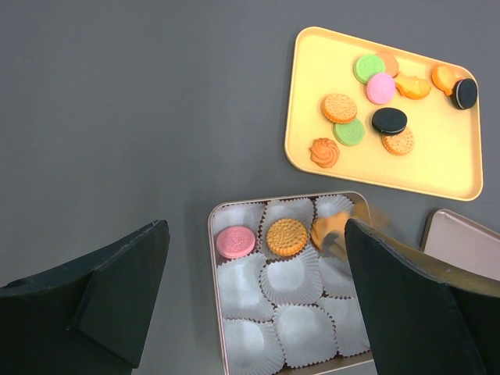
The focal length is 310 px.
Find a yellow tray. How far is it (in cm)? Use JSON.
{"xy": [443, 166], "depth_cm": 45.0}
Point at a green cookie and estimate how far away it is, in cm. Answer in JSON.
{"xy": [349, 133], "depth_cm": 42.1}
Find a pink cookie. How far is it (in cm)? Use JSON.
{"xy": [380, 89], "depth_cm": 43.9}
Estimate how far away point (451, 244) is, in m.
0.426
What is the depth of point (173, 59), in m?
0.397
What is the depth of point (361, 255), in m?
0.125
